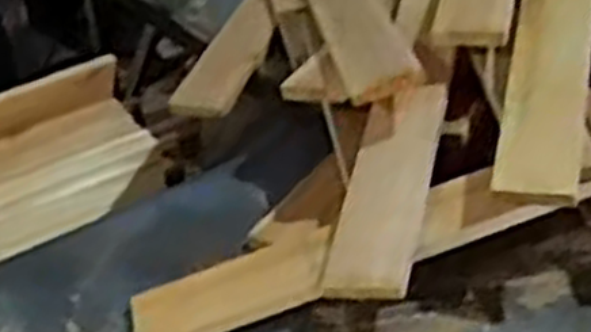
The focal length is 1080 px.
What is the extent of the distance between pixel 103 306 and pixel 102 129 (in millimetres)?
721

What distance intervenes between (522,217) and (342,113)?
264mm

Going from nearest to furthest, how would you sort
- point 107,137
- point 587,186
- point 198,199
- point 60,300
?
point 587,186 → point 60,300 → point 198,199 → point 107,137

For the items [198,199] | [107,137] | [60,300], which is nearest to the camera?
[60,300]

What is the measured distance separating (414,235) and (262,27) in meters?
0.64

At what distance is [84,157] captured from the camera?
1831mm

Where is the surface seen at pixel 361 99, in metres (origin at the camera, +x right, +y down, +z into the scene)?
(0.074, -0.075, 1.213)

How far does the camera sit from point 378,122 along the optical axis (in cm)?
119.8

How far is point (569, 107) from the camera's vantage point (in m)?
1.16

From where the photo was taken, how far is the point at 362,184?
3.777ft

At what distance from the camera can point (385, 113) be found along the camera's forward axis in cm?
119.4

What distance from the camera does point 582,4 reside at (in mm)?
1280

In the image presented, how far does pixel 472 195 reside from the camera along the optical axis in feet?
3.70

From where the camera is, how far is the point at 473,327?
110.5 centimetres

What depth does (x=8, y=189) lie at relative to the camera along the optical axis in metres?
1.72

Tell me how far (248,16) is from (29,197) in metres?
0.46

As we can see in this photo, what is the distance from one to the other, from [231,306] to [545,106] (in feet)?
1.30

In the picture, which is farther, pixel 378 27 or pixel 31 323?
pixel 378 27

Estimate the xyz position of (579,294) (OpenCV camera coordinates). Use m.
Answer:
(0.303, 0.138, 1.149)

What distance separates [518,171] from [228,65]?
0.59 metres

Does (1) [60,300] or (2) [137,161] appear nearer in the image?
(1) [60,300]

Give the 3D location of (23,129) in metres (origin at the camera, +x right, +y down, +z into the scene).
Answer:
(-0.454, -0.061, 1.821)

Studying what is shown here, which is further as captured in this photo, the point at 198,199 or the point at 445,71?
the point at 198,199
